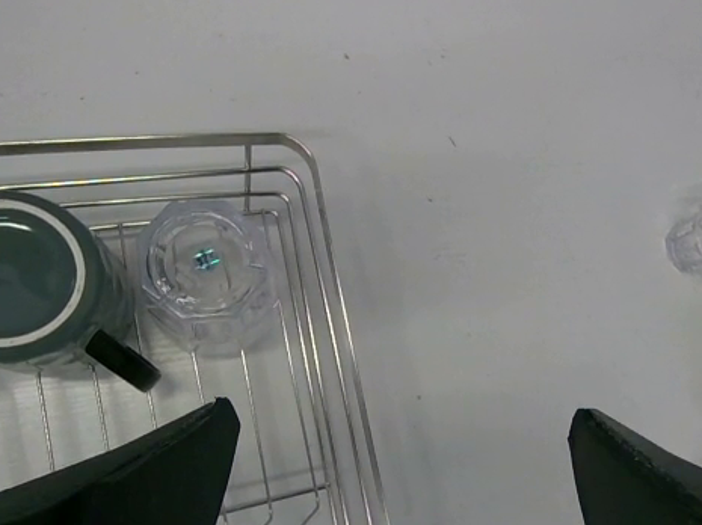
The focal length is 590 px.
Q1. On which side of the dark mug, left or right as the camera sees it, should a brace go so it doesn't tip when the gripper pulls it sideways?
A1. right

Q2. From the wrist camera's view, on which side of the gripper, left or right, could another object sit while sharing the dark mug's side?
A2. left

